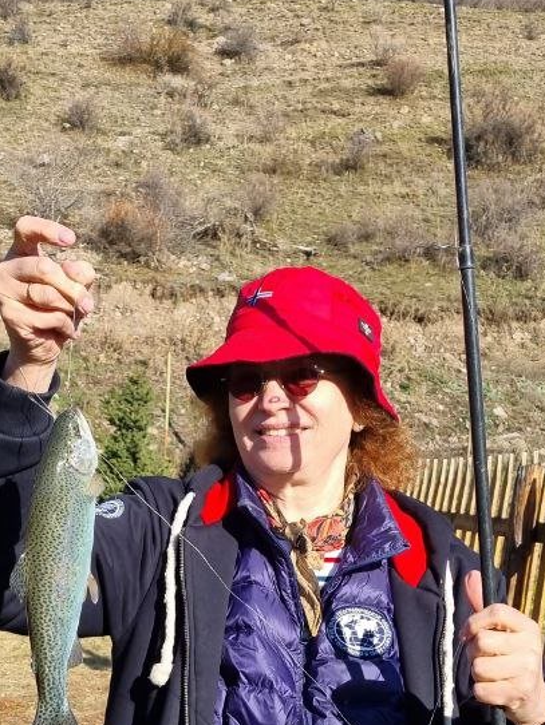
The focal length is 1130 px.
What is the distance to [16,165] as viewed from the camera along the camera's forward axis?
77.5 ft

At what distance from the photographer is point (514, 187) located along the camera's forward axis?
2334cm

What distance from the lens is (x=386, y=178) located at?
79.5 ft

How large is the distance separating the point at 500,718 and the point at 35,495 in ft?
2.65

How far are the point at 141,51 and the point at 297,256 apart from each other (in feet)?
33.0

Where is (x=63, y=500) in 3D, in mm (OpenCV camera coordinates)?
(-307, 205, 1653)

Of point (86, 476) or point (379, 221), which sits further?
point (379, 221)

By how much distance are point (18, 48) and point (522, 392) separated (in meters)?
17.6

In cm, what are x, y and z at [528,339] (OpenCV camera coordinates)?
(432, -37, 1913)

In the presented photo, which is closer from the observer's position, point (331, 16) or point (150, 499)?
point (150, 499)

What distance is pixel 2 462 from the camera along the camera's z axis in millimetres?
1834

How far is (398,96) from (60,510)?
88.2 feet

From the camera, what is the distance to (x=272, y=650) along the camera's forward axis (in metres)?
1.85

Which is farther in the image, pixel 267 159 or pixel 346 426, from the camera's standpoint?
pixel 267 159

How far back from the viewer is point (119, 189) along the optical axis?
23041mm

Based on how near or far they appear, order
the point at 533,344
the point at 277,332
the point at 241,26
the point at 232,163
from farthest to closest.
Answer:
the point at 241,26 → the point at 232,163 → the point at 533,344 → the point at 277,332

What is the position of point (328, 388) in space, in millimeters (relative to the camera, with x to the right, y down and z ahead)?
(102, 50, 2046)

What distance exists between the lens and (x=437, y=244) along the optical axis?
2127cm

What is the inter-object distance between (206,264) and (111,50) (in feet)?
36.2

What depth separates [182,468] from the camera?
48.0ft

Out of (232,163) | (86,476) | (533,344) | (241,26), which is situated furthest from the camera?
(241,26)

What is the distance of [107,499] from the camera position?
1985 millimetres

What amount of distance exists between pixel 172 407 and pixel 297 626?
51.7ft
